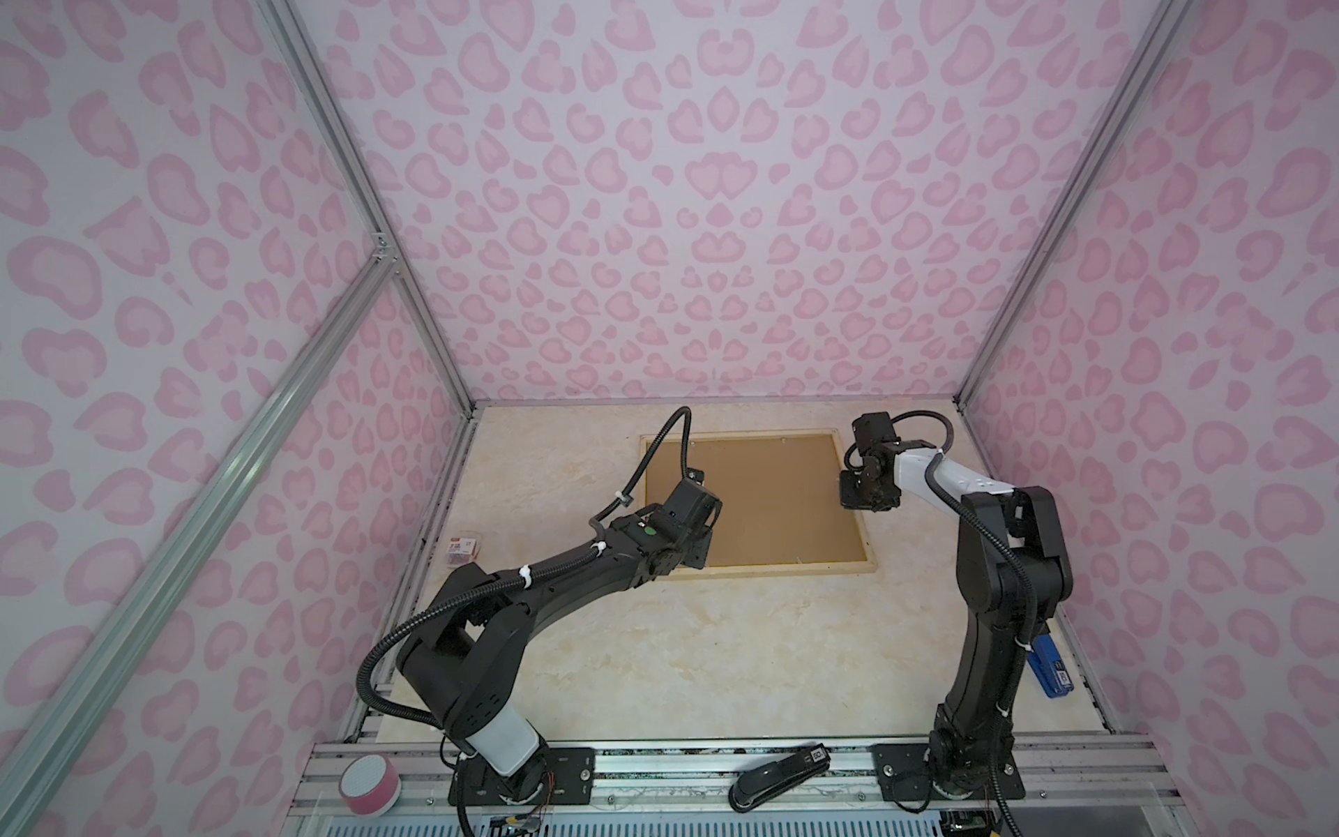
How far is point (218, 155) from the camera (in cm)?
62.9
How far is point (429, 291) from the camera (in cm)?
103.6
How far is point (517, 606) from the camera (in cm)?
46.9
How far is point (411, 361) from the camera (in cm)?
105.7
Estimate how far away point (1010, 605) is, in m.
0.542
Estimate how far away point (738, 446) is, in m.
1.130
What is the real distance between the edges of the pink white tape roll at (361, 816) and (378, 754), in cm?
7.1
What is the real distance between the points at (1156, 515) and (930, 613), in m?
0.359
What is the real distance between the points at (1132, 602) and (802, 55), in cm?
97.7
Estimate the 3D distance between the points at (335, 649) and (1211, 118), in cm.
145.7
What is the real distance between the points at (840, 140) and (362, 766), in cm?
117.3
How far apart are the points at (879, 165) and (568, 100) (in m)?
0.512
